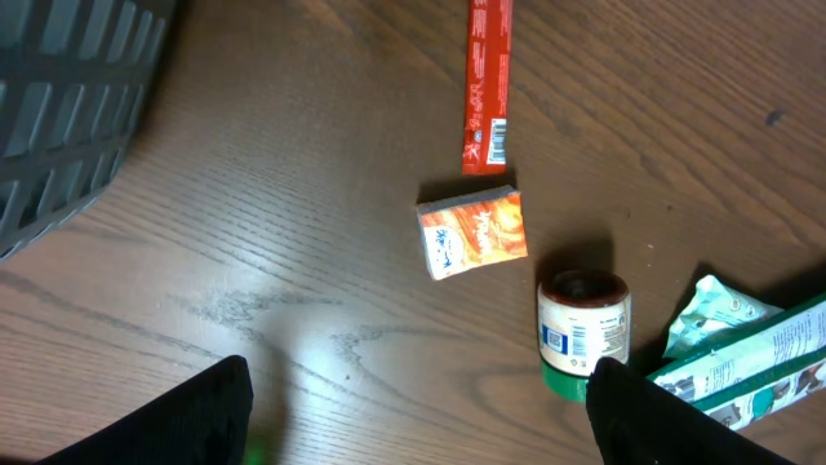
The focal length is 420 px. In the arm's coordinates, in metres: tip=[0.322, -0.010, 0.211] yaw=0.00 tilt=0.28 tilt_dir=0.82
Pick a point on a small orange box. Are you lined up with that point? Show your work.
Small orange box: at (471, 225)
Going straight down, the gripper lands at: (356, 203)
Error right in the picture ≈ 0.077 m
Error up in the picture ≈ -0.011 m
Picture right, in the arm's axes = (cos(yaw), sin(yaw)) = (cos(0.00), sin(0.00)) = (1.000, 0.000)
Picture up, in the arm's axes = (-sin(yaw), cos(yaw)) = (0.000, 1.000)
Move = error right · picture right + error up · picture up = 0.077 · (1.000, 0.000) + (-0.011) · (0.000, 1.000) = (0.077, -0.011) m
New position = tip + move = (0.322, -0.010) + (0.077, -0.011) = (0.399, -0.021) m
Length of the move = √(0.077² + (-0.011)²) = 0.078 m
Lined up (within 0.02 m)? 0.078 ≥ 0.02, so no
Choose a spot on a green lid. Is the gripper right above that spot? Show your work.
Green lid: at (565, 385)
Going straight down, the gripper lands at: (356, 203)
Error right in the picture ≈ 0.153 m
Error up in the picture ≈ -0.135 m
Picture right, in the arm's axes = (cos(yaw), sin(yaw)) = (cos(0.00), sin(0.00)) = (1.000, 0.000)
Picture up, in the arm's axes = (-sin(yaw), cos(yaw)) = (0.000, 1.000)
Move = error right · picture right + error up · picture up = 0.153 · (1.000, 0.000) + (-0.135) · (0.000, 1.000) = (0.153, -0.135) m
New position = tip + move = (0.322, -0.010) + (0.153, -0.135) = (0.475, -0.145) m
Length of the move = √(0.153² + (-0.135)²) = 0.204 m
Lined up (within 0.02 m)? 0.204 ≥ 0.02, so no
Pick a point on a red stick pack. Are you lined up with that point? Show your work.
Red stick pack: at (485, 47)
Going straight down, the gripper lands at: (356, 203)
Error right in the picture ≈ 0.088 m
Error up in the picture ≈ 0.108 m
Picture right, in the arm's axes = (cos(yaw), sin(yaw)) = (cos(0.00), sin(0.00)) = (1.000, 0.000)
Picture up, in the arm's axes = (-sin(yaw), cos(yaw)) = (0.000, 1.000)
Move = error right · picture right + error up · picture up = 0.088 · (1.000, 0.000) + 0.108 · (0.000, 1.000) = (0.088, 0.108) m
New position = tip + move = (0.322, -0.010) + (0.088, 0.108) = (0.410, 0.098) m
Length of the move = √(0.088² + 0.108²) = 0.139 m
Lined up (within 0.02 m)? 0.139 ≥ 0.02, so no
